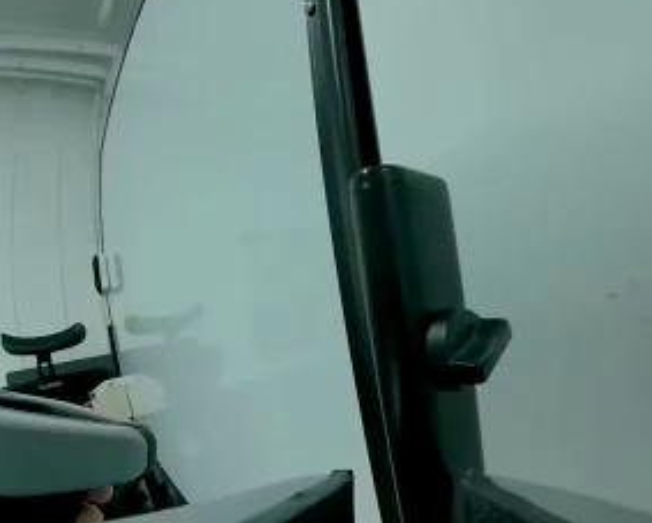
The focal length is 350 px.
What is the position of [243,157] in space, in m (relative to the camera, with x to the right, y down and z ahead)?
(-0.106, -0.130, 0.440)

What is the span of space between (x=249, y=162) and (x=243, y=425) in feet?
1.19

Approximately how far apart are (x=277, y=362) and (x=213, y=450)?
1.096ft

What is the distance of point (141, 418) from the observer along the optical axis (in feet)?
3.46

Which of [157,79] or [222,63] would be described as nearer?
[222,63]

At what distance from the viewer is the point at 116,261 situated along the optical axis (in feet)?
3.49

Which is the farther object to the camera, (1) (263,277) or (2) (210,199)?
(2) (210,199)

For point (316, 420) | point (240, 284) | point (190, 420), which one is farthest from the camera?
point (190, 420)

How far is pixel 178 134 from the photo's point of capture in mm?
610

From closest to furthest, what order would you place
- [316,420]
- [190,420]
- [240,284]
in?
[316,420]
[240,284]
[190,420]

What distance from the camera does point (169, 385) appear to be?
733mm

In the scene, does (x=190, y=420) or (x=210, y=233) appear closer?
(x=210, y=233)

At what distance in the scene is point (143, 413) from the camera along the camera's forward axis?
101.1 cm

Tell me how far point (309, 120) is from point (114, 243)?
3.262ft

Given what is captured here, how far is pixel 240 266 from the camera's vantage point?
0.45 m

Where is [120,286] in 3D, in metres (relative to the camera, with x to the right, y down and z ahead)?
(-0.627, 0.066, 1.029)

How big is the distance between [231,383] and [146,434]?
1.179ft

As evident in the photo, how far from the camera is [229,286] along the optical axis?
18.76 inches

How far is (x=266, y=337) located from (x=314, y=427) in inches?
4.75

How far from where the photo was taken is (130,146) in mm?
900

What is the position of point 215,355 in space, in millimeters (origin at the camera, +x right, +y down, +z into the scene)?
(-173, 141, 527)

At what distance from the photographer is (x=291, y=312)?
0.38 m

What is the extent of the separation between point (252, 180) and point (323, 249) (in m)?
0.15
